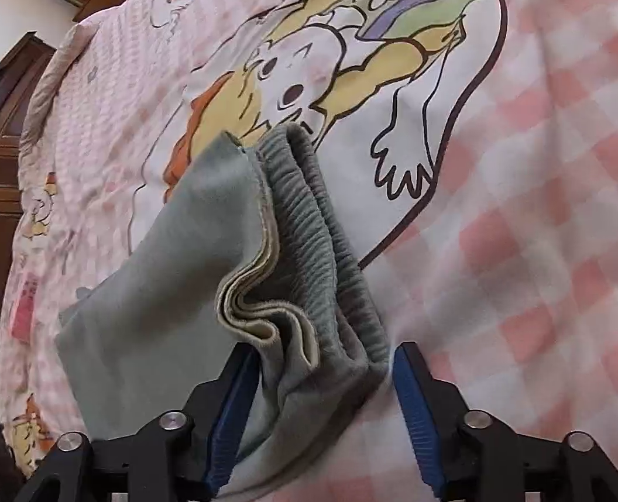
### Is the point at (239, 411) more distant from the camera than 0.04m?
Yes.

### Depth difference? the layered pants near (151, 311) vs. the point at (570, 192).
Roughly 0.081m.

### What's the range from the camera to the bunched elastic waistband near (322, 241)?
Roughly 0.133m.

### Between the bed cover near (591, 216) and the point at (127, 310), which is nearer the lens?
The bed cover near (591, 216).

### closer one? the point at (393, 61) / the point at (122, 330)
The point at (393, 61).

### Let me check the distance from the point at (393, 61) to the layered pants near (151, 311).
Roughly 0.181m.

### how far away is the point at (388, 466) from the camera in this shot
Roughly 0.104m.

